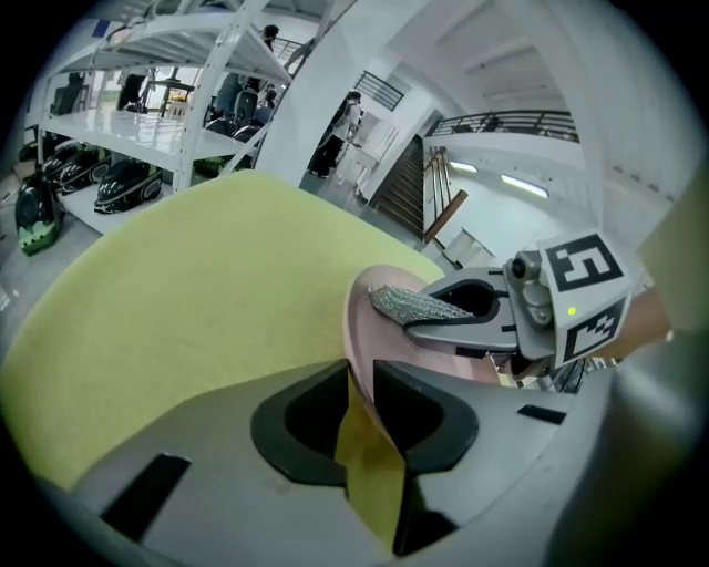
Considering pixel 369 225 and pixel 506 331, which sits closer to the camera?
pixel 506 331

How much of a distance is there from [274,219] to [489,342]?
0.286 metres

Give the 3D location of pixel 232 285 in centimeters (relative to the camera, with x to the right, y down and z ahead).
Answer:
(-10.7, 0.5, 12.2)

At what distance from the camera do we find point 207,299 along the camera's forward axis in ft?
0.332

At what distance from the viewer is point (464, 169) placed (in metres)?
3.826

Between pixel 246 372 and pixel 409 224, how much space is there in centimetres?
343.5

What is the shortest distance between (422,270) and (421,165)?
4867mm

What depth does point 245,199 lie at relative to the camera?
0.698 feet

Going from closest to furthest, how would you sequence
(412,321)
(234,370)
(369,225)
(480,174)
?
(234,370) → (412,321) → (369,225) → (480,174)

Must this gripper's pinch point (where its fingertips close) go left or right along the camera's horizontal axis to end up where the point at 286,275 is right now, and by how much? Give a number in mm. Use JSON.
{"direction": "left", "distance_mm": 83}

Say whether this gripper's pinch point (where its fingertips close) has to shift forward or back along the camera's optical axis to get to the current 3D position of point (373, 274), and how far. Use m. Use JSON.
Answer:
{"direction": "forward", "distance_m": 0.053}

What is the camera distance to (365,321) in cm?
14.2

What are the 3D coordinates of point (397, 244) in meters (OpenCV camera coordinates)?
(0.107, -0.099, 0.453)

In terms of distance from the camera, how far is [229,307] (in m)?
0.109

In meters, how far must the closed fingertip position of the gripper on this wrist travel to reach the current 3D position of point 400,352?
0.046

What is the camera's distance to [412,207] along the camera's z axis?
3.273m

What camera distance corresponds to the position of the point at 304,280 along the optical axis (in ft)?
0.575

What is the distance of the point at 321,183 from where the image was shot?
227.6cm

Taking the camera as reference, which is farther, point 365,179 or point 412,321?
point 365,179

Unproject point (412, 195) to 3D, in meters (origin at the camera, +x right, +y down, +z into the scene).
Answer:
(1.188, -1.855, 3.359)

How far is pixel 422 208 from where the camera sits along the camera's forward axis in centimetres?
346.5

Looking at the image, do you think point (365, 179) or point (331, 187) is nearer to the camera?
point (331, 187)

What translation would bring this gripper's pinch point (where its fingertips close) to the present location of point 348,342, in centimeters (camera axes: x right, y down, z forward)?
(-1.5, -1.0, 0.1)

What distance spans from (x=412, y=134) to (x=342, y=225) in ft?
9.387

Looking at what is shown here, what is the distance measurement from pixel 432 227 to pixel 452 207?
547 millimetres

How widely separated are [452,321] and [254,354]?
0.535 feet

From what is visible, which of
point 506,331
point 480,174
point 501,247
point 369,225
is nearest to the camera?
point 506,331
